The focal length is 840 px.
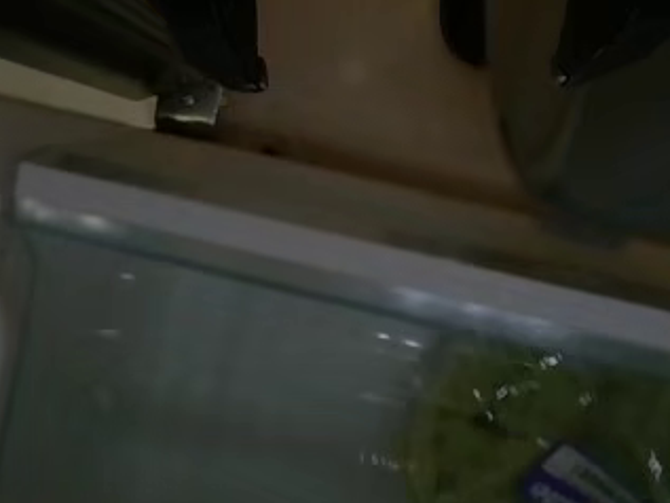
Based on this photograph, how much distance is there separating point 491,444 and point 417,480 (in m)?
0.042

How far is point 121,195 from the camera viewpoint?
9.93 inches

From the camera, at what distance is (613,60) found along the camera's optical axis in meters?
0.100

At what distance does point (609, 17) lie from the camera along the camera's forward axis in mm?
94

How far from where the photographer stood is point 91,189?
253 millimetres

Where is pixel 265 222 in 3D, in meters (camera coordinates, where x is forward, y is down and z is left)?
(0.253, -0.009, 0.021)

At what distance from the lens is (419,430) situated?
0.424 metres

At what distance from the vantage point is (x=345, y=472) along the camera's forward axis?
430mm

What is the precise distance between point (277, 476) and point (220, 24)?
1.200 ft

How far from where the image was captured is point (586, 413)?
1.330 feet

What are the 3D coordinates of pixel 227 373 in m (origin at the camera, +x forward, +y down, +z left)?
(0.423, 0.059, 0.053)

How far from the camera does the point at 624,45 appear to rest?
95mm

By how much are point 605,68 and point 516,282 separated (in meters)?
0.154

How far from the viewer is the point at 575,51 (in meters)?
0.106

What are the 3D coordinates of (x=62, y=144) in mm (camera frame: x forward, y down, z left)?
(287, -37, 94)
